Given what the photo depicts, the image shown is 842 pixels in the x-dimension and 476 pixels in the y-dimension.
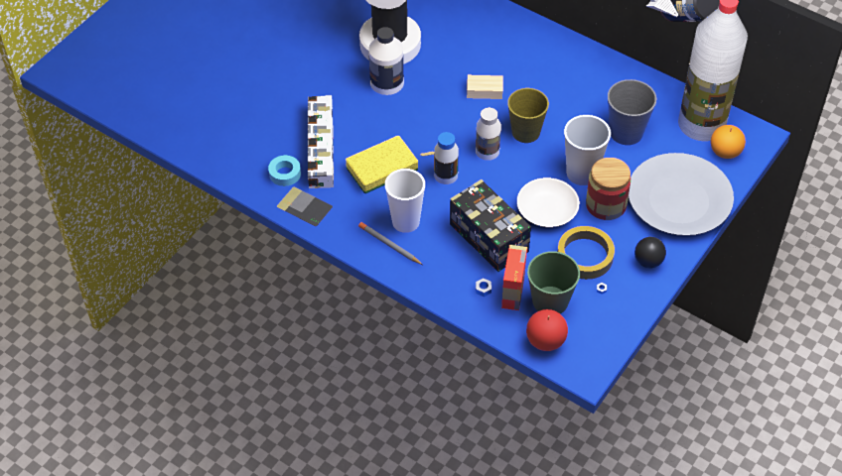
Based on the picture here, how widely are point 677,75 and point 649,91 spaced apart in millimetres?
348

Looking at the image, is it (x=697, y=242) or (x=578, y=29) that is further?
(x=578, y=29)

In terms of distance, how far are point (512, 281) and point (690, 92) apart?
515 mm

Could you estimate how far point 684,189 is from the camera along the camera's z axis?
2633mm

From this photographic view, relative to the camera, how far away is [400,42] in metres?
2.734

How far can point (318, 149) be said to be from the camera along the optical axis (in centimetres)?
265.2

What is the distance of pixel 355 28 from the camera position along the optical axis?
2.886 m

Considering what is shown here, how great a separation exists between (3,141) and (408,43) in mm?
1507

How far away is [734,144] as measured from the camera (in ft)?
8.656

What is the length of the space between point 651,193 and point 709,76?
0.752 feet

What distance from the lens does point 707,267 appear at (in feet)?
11.031

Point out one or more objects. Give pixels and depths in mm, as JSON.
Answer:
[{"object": "cup", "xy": [552, 281], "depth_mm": 2499}]

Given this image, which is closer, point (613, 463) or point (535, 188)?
point (535, 188)

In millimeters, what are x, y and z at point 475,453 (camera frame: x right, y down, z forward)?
(121, 484, 3304)

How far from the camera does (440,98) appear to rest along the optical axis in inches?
109.20

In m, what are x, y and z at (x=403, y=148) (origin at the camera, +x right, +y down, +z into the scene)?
(-0.031, -0.162, 2.665)

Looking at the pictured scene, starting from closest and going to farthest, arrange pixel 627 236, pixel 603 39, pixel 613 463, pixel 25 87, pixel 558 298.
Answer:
pixel 558 298, pixel 627 236, pixel 25 87, pixel 603 39, pixel 613 463

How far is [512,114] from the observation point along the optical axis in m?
2.649
